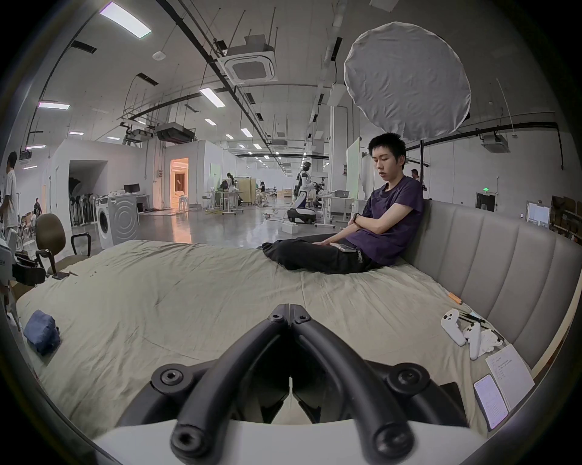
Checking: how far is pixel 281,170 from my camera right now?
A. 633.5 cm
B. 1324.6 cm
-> A.
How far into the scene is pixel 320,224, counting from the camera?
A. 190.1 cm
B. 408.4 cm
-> B.
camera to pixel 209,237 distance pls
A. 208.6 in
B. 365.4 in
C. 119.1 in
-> C.
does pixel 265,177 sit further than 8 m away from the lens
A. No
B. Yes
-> A.
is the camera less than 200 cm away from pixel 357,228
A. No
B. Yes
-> B.
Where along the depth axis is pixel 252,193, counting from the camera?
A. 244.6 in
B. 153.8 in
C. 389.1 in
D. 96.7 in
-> A.
